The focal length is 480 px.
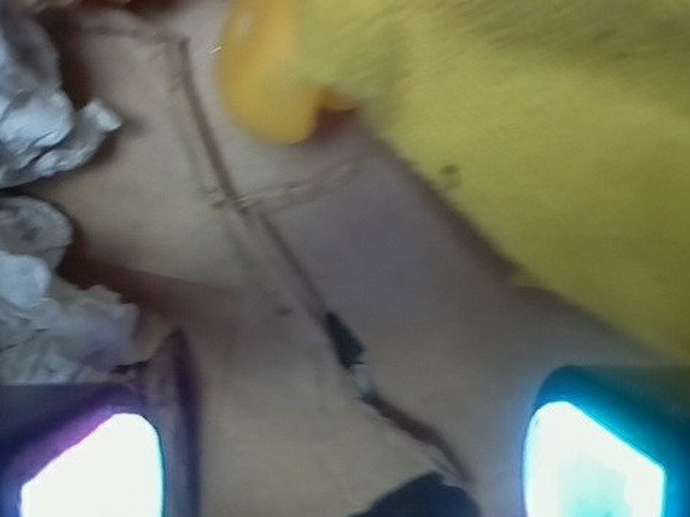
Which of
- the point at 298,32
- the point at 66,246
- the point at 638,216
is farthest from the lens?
the point at 66,246

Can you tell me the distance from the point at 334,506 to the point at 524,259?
0.285 feet

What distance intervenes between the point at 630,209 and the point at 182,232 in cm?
9.3

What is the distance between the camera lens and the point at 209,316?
11.7cm

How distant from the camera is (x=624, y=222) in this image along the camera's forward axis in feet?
0.29

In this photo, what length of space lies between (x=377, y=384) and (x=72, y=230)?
8.4cm

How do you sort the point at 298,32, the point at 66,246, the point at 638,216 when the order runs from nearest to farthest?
the point at 298,32 < the point at 638,216 < the point at 66,246

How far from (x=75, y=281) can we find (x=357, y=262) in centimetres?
6.9

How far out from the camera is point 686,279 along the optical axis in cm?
9.3

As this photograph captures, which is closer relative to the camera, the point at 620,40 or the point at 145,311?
the point at 620,40

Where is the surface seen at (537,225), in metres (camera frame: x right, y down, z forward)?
(0.035, -0.006, 0.089)

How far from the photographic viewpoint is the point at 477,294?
0.12 metres

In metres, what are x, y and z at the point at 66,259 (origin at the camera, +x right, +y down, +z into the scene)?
(-0.067, 0.000, 0.112)

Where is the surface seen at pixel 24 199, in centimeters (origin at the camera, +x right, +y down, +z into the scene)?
(-7.2, -1.3, 10.2)

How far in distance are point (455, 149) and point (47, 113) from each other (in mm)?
76

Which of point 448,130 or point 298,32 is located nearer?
point 298,32

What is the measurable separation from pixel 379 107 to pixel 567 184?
0.04m

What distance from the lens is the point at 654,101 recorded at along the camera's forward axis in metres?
0.09

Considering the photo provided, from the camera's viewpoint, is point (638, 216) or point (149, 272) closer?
point (638, 216)

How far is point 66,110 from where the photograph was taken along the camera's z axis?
0.09 metres

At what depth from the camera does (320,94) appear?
81 millimetres

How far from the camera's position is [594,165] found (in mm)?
87

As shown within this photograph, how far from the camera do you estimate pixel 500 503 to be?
13.2 centimetres
